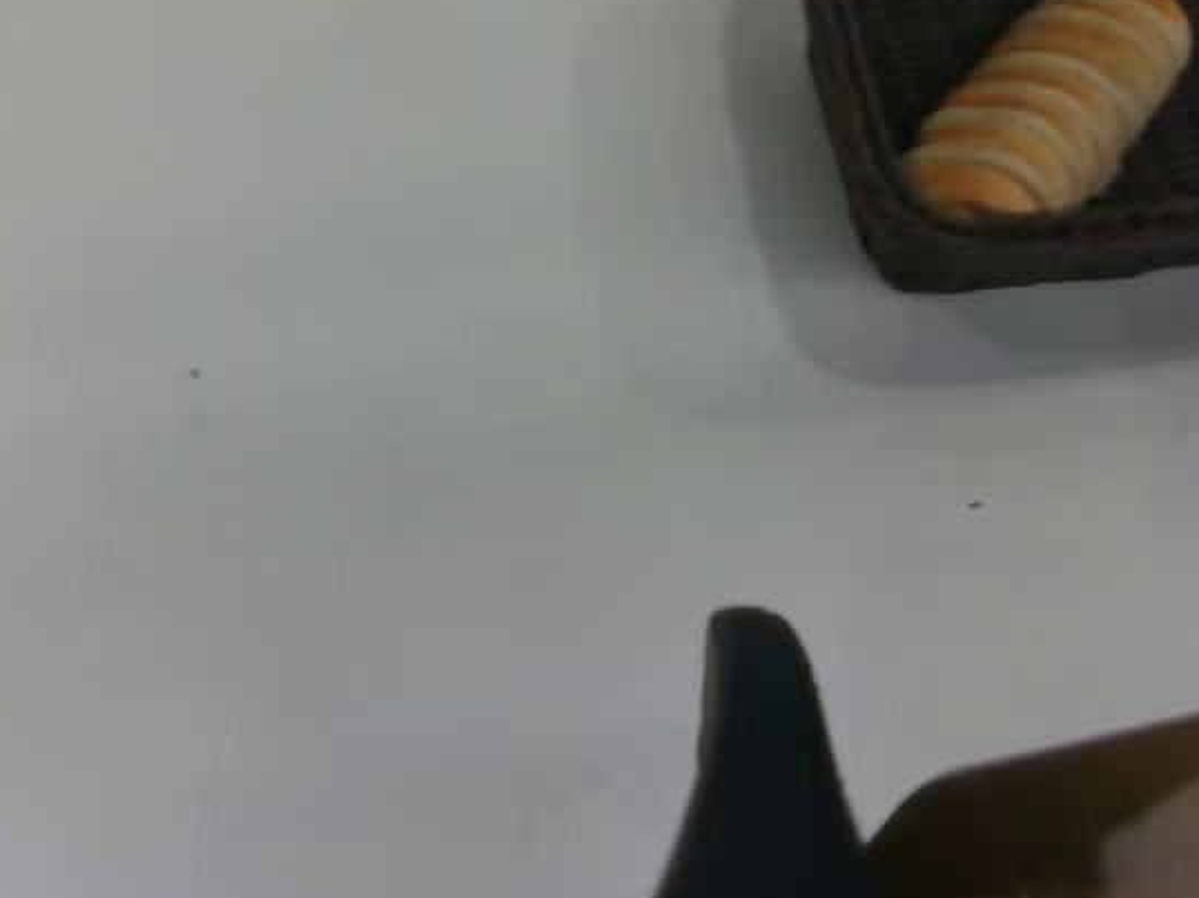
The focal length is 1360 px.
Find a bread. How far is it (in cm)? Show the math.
Position in the image: (1048, 92)
Endpoints: (993, 50), (1119, 166)
Apparent span = sqrt((1119 - 993)^2 + (166 - 50)^2) = 171 px
True span ≈ 6.4 cm
Depth = focal length * true span / apparent span = 1360 * 6.4 / 171 = 50.9 cm
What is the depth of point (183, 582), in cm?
49.6
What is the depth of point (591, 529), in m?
0.502
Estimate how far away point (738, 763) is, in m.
0.102
